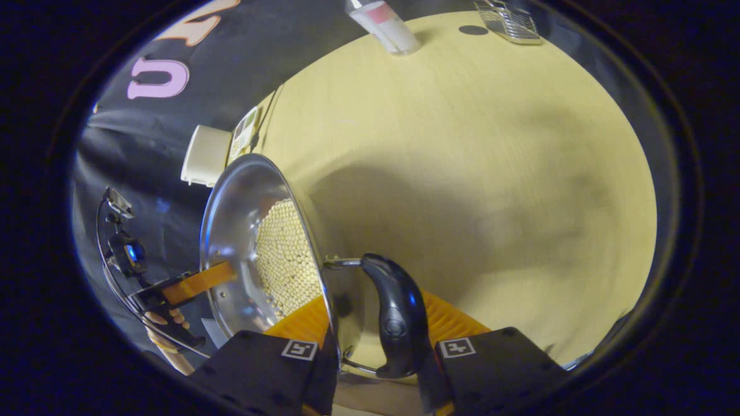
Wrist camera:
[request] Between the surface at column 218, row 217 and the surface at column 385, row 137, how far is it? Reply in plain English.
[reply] About 10.5 inches, straight-line.
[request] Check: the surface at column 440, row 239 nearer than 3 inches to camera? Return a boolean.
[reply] false
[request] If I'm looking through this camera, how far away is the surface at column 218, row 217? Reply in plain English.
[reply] Roughly 9.1 inches from the viewpoint.
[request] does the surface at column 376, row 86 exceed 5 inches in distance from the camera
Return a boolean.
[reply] true
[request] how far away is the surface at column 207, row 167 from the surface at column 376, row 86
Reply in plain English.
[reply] Roughly 25.1 inches.
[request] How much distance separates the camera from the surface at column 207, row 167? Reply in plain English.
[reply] It's about 20.7 inches away.
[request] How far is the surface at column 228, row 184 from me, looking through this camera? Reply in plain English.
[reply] Its depth is about 8.5 inches.
